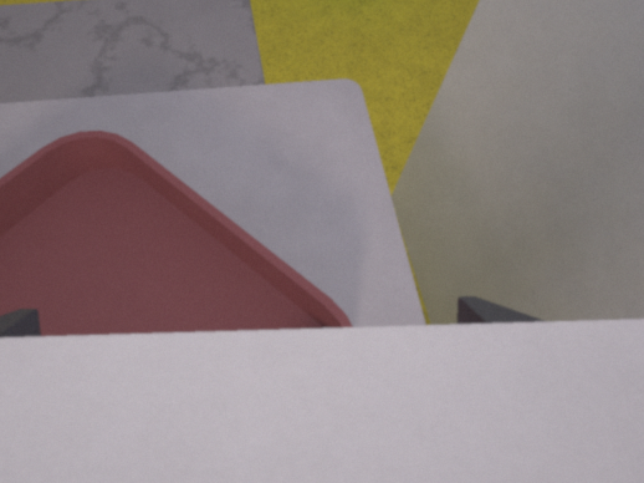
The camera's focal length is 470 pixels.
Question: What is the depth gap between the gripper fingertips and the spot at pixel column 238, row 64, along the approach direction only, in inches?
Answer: 16.6 inches

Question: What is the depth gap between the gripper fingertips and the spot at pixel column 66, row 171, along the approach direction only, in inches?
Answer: 12.0 inches

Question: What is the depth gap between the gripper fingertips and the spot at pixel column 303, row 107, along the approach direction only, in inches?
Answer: 15.1 inches

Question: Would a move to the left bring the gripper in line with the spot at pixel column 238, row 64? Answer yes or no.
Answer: Yes

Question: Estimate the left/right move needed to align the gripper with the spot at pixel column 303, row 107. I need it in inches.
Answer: 1.2 inches to the right

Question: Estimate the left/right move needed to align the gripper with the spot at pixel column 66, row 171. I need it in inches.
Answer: 7.4 inches to the left

